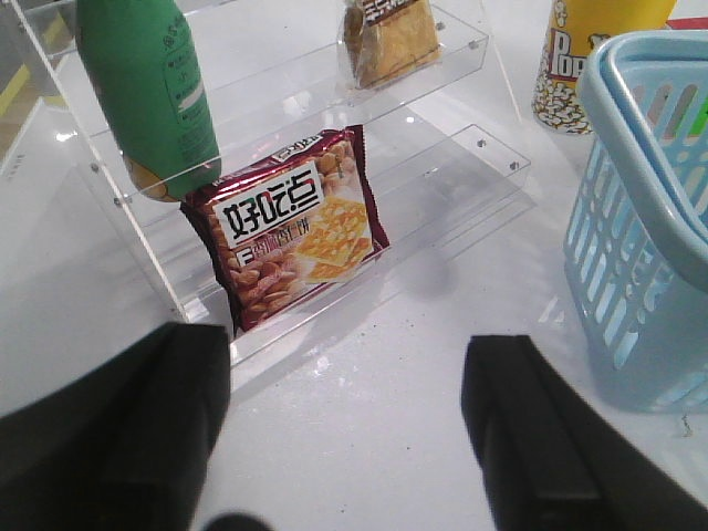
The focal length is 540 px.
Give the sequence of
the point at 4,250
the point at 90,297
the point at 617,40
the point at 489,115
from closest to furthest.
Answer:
1. the point at 617,40
2. the point at 90,297
3. the point at 4,250
4. the point at 489,115

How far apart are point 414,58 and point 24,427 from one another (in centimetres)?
44.0

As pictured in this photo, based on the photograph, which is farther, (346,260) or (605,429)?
(346,260)

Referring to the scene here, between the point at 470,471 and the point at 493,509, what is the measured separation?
298mm

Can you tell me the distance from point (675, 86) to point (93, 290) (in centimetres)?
48.3

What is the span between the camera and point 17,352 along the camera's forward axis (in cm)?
42.5

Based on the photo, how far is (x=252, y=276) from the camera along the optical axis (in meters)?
0.392

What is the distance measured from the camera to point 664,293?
30.9 centimetres

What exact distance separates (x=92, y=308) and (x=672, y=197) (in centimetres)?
42.4

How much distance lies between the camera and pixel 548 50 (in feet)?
1.838

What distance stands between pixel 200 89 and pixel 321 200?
0.113 metres

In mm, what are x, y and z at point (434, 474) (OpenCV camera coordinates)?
(53, 155, 363)

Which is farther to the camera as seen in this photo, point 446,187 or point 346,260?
point 446,187

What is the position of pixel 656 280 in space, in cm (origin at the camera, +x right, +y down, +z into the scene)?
(17.4, 2.3, 31.5)

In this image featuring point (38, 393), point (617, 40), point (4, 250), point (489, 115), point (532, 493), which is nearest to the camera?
point (532, 493)

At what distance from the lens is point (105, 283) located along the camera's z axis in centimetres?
47.1

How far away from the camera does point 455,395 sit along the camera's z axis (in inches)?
15.78

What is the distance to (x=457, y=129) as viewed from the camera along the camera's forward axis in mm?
610

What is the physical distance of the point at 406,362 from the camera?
1.372ft

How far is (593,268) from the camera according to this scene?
1.341ft

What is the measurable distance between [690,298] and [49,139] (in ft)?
2.011

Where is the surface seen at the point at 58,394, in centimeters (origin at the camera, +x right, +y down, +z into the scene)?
(-4.5, 2.3, 8.3)
